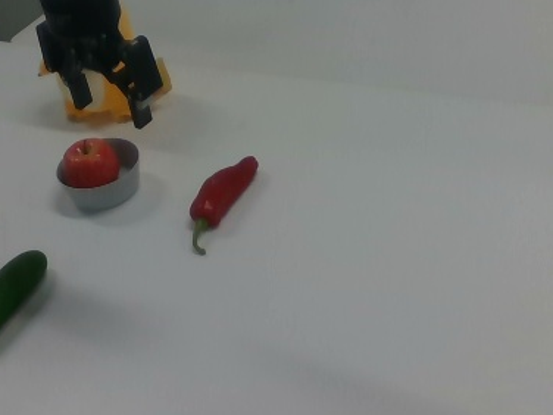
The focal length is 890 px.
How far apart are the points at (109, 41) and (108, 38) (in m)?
0.003
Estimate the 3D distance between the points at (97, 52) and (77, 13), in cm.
5.6
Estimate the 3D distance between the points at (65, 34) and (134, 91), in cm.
9.0
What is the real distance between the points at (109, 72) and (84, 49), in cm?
4.0
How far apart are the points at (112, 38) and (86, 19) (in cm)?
3.6
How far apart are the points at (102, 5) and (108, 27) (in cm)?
2.4
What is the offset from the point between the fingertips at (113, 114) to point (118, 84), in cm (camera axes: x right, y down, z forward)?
1.2, -3.0, -6.1
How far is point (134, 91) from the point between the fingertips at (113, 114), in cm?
7.3
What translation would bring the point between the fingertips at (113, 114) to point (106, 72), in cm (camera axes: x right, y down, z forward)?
0.0, -4.1, -6.6
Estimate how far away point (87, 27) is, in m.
0.865
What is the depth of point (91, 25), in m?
0.865
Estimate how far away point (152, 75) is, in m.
0.895
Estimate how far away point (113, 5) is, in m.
0.877
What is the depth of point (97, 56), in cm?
89.6
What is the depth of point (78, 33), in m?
0.867
